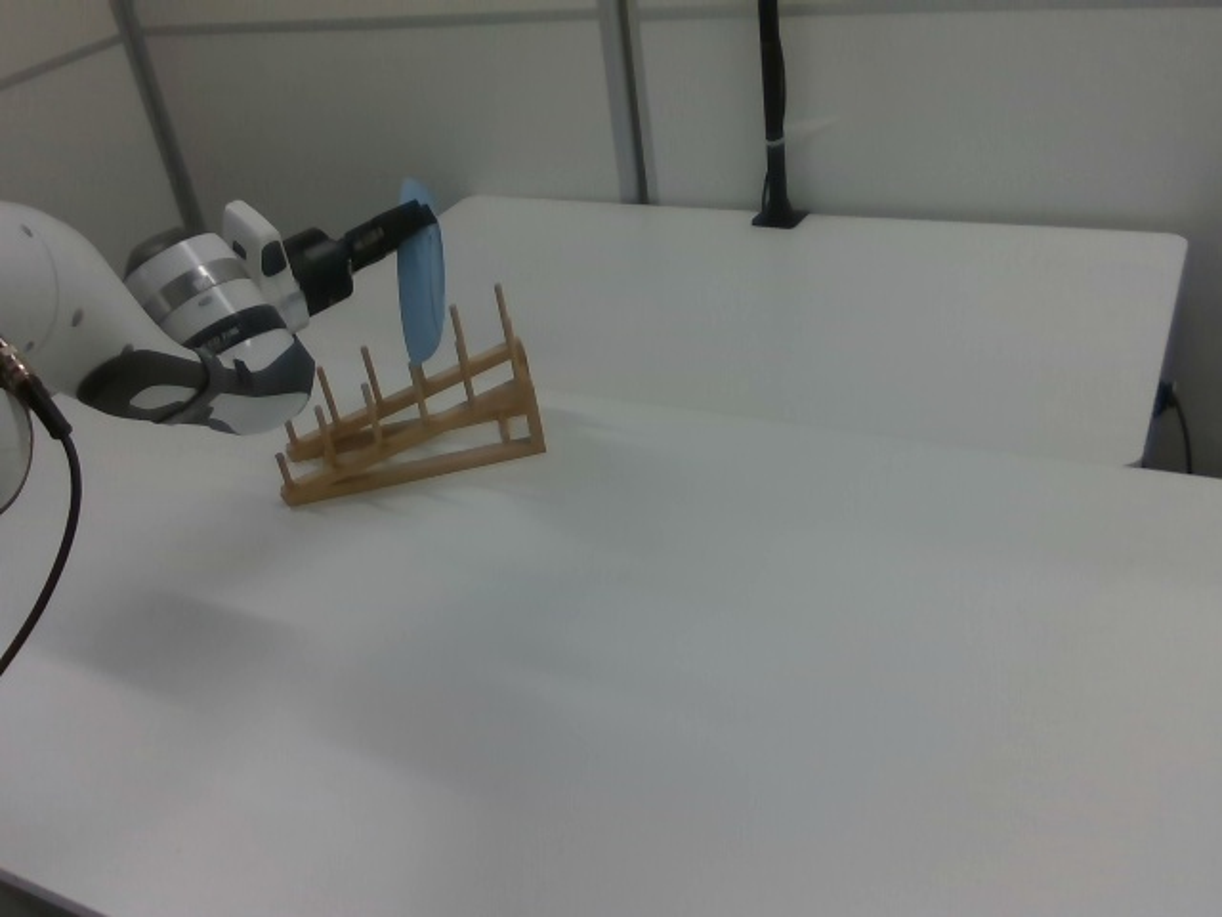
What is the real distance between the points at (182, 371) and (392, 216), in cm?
34.9
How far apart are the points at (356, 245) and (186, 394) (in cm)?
30.8
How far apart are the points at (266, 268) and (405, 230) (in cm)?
15.1
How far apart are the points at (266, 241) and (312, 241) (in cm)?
7.3
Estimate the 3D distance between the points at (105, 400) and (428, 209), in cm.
46.4
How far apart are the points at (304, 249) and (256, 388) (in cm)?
21.7
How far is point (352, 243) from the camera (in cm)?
111.9
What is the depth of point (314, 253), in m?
1.100
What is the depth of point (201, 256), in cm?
95.8
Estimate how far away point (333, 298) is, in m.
1.126
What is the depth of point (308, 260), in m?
1.096
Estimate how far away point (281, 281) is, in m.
1.068
